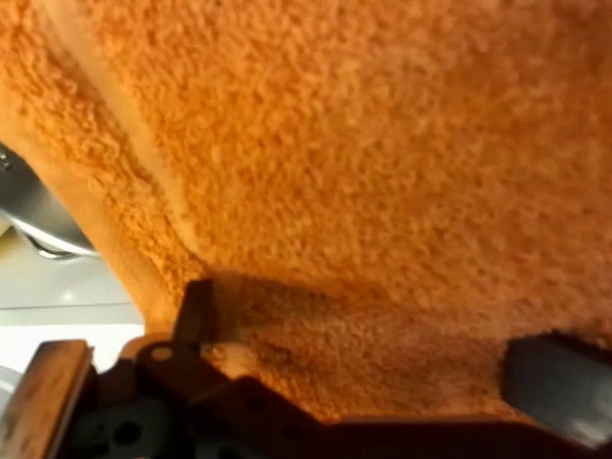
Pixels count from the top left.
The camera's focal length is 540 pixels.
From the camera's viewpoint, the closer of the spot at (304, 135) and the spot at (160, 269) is the spot at (304, 135).
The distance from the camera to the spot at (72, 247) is 25 cm.
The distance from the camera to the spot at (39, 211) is 26 cm.
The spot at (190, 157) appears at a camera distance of 12 cm.
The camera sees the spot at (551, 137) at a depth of 10 cm.
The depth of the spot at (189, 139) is 12 cm.
